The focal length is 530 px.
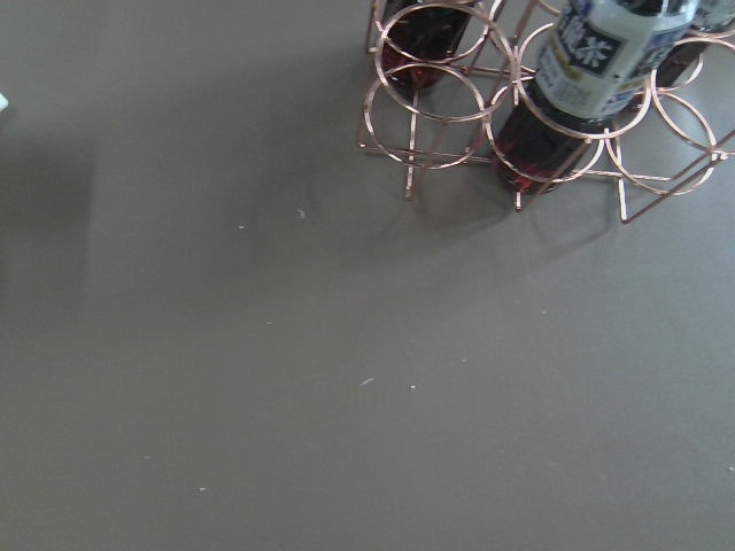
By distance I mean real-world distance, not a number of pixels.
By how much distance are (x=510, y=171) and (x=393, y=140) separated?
9.7cm

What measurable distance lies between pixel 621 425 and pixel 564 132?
0.707ft

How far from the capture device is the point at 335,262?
0.40 meters

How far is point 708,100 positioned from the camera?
1.570ft

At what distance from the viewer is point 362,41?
0.46m

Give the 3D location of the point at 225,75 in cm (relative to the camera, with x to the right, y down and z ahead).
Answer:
(-11.6, -16.6, 43.5)

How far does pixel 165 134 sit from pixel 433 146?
0.21 m

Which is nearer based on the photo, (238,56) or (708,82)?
(238,56)

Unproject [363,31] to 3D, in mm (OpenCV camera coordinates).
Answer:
(-4, -213, 460)

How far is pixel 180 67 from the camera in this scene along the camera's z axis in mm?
433

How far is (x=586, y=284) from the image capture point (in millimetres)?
417

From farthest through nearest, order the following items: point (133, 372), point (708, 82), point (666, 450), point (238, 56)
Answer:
point (708, 82) → point (238, 56) → point (666, 450) → point (133, 372)

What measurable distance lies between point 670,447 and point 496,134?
0.897ft

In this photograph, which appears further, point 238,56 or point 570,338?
point 238,56

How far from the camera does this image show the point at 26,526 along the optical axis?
332 mm

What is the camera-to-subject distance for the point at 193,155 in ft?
1.35

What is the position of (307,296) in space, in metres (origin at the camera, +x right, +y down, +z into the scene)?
(-0.045, 0.013, 0.391)

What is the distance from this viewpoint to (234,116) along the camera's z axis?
1.396 ft

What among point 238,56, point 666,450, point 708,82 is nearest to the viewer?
point 666,450

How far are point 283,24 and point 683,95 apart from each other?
0.36m

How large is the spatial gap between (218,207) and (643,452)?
36.1cm

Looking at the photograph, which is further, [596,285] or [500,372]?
[596,285]

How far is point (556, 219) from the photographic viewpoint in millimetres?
430
